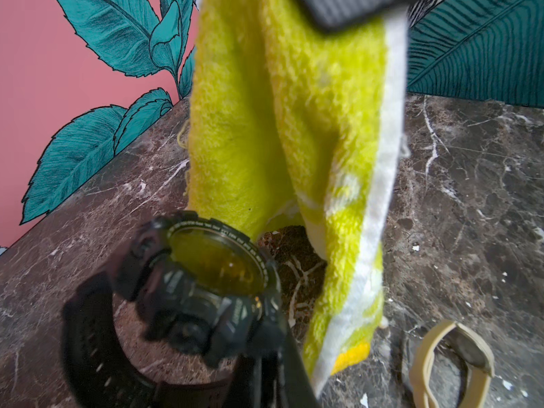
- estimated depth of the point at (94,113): 39.6 centimetres
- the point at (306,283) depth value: 24.5 centimetres
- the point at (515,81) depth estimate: 42.6 centimetres
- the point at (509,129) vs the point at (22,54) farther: the point at (509,129)
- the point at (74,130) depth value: 37.7 centimetres
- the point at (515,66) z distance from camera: 41.0 centimetres
